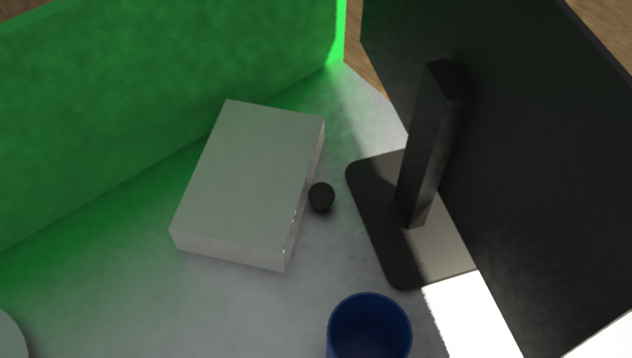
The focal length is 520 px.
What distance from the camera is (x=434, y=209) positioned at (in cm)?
75.7

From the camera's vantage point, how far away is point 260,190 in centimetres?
71.7

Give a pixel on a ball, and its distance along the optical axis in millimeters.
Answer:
(321, 195), 739 millimeters

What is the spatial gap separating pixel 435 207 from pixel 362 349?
232 millimetres

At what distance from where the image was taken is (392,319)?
0.612 m

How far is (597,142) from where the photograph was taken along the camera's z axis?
36.3 centimetres

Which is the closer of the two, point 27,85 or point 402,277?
point 27,85

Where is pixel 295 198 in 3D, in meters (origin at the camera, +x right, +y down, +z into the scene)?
(-0.028, 0.027, 0.709)

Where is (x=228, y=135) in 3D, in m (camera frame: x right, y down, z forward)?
(-0.129, -0.064, 0.770)

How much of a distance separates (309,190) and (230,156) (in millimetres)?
124

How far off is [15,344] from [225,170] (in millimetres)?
337

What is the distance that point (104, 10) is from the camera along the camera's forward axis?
23.13 inches

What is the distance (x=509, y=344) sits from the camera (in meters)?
0.660

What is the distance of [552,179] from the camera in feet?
1.390

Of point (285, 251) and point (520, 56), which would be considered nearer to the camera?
point (520, 56)

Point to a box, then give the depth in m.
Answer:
[250, 186], 0.721 m

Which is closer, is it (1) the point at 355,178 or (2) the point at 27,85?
(2) the point at 27,85

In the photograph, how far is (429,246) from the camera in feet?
2.377

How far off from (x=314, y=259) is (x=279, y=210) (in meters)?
0.088
